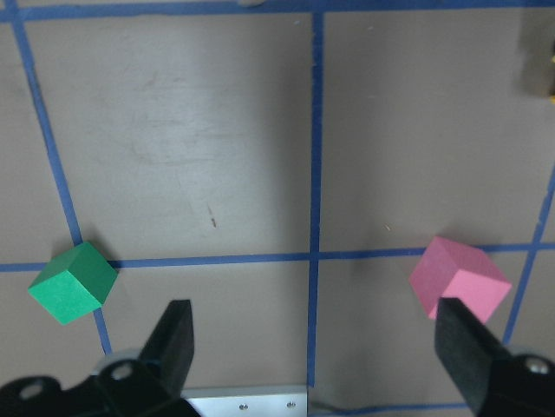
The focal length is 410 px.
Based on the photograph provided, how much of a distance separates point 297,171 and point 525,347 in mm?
376

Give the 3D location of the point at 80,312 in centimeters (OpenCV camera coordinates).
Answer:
(-19.3, 9.9, 38.3)

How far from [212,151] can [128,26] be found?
0.121m

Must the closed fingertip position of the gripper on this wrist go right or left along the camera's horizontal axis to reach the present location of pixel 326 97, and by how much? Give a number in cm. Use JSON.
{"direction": "right", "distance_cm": 2.6}

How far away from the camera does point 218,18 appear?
1.065 ft

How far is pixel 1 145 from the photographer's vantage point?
0.361 meters

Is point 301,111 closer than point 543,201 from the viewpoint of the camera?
Yes

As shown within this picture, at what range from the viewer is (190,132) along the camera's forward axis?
36.4cm

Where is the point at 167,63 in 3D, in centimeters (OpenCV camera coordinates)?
(-9.7, -12.0, 33.8)

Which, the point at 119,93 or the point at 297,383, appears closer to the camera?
the point at 119,93

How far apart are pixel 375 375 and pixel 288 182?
290 mm

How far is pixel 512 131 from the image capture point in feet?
1.244

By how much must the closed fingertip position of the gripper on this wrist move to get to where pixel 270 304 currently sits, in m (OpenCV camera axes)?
(-0.026, 0.070, 0.297)

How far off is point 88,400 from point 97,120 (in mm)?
311

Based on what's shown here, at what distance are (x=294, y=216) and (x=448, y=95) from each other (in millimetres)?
180

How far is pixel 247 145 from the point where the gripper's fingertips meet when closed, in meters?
0.238

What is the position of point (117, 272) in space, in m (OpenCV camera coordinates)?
(-0.175, 0.068, 0.427)

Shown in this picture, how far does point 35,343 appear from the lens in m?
0.465

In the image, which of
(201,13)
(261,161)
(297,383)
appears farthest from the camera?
(297,383)

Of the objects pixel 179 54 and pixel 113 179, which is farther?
pixel 113 179

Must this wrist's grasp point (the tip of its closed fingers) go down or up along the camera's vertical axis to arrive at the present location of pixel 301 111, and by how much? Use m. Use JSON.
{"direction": "up", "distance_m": 0.124}

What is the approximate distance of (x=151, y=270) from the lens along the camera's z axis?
1.403 ft

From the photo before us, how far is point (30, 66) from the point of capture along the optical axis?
1.094ft

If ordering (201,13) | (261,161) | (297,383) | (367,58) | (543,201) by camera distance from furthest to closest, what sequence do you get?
1. (297,383)
2. (543,201)
3. (261,161)
4. (367,58)
5. (201,13)

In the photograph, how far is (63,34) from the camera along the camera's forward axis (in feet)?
1.063

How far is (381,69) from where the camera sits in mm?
349

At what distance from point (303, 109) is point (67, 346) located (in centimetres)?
38.2
